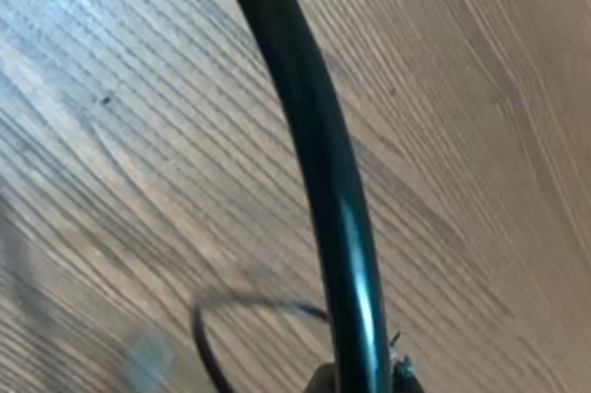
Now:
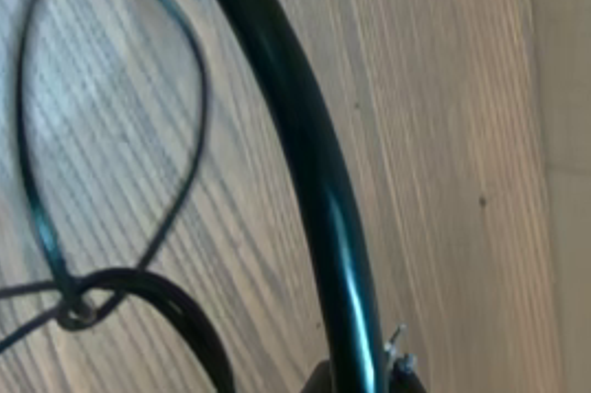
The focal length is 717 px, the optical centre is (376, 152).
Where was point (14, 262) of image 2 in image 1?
[59, 114]
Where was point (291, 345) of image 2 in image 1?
[371, 120]
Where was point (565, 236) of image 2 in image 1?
out of view
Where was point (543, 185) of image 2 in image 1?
out of view
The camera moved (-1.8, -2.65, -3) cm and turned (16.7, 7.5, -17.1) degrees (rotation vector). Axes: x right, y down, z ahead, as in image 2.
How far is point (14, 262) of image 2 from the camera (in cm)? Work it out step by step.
Match in image 1: (59, 114)
Lens distortion: small
With the camera's turn undone = (59, 114) rotated by (-16.7, -7.5, 17.1) degrees = (-67, 213)
Shift in x = -67 - 14 = -81 px
Pixels from centre = -67 - 376 = -443 px
Depth = (focal length × move right - pixels from centre × move ahead) / shift = (717 × (-1.8) - (-443) × (-3)) / (-81) = (-1290.6 - 1329) / (-81) = -2619.6 / (-81) = 32.3 cm
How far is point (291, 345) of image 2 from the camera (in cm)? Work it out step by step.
Match in image 1: (371, 120)
Lens distortion: small
With the camera's turn undone = (371, 120) rotated by (-16.7, -7.5, 17.1) degrees = (254, 316)
Shift in x = 254 - 291 = -37 px
Pixels from centre = 254 - 376 = -122 px
Depth = (focal length × move right - pixels from centre × move ahead) / shift = (717 × (-1.8) - (-122) × (-3)) / (-37) = (-1290.6 - 366) / (-37) = -1656.6 / (-37) = 44.8 cm
